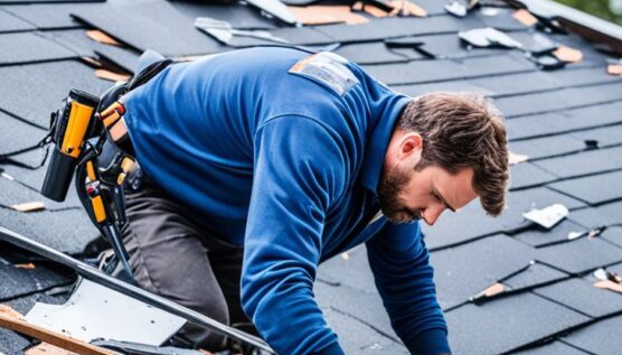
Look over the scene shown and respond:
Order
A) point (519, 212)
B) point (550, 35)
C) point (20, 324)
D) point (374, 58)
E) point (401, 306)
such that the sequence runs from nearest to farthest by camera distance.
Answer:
point (20, 324) < point (401, 306) < point (519, 212) < point (374, 58) < point (550, 35)

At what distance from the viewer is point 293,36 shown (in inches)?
202

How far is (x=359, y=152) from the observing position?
2850 mm

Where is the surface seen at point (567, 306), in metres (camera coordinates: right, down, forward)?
(0.92, 0.46, 3.75)

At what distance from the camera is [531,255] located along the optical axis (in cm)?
403

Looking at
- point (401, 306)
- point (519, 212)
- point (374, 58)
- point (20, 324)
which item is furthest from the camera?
point (374, 58)

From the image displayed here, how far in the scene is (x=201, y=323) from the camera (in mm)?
2907

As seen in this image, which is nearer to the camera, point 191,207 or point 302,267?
point 302,267

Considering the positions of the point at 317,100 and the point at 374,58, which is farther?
the point at 374,58

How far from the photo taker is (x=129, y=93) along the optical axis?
3.38m

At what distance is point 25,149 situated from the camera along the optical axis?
3.54 meters

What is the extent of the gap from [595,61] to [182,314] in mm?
4282

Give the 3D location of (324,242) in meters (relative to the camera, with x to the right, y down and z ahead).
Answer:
(0.04, 0.19, 3.04)

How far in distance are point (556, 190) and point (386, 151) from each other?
1.90 m

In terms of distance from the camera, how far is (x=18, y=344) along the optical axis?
2415mm

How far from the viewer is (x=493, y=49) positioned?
5958 millimetres

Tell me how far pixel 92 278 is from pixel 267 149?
659 mm

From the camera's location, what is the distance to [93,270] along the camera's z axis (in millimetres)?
2953

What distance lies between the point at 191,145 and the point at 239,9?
228 cm

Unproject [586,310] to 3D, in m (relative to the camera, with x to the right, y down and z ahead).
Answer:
(0.99, 0.48, 3.75)

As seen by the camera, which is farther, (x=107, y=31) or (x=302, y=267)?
(x=107, y=31)

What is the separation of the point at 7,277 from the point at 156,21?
219cm

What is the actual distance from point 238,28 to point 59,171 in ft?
6.45
